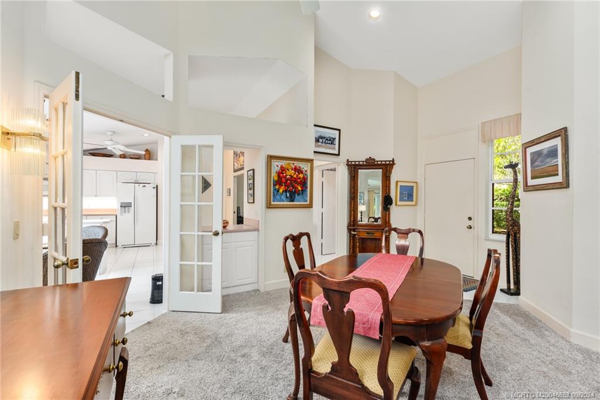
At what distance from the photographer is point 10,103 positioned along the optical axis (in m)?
1.65

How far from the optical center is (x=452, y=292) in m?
1.60

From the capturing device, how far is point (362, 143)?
4.77 meters

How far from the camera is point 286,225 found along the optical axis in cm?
382

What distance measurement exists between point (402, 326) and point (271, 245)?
2.60 meters

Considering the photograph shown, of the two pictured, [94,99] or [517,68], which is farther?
[517,68]

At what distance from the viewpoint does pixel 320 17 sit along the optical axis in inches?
152

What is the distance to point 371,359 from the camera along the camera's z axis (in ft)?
4.34

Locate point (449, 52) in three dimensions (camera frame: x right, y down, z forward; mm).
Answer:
(2236, -2214, 4145)

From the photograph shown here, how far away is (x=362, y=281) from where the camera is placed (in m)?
1.05

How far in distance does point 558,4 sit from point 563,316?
292cm

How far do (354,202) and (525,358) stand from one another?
2.92m

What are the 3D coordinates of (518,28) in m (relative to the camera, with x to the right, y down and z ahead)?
(2.78, -2.19, 3.52)

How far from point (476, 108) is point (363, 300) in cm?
413

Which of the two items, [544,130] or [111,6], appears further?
[544,130]

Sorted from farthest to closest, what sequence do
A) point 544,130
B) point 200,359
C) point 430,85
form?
point 430,85 > point 544,130 > point 200,359

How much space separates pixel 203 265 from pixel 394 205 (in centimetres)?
320

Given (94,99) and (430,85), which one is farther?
(430,85)

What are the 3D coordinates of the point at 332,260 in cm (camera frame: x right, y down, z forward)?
(28, 53, 239)

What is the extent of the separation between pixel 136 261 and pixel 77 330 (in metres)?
5.30

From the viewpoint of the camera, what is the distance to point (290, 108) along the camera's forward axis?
4.44 m

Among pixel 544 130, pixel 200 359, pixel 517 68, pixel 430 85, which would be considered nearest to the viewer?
pixel 200 359

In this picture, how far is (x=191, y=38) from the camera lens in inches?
122
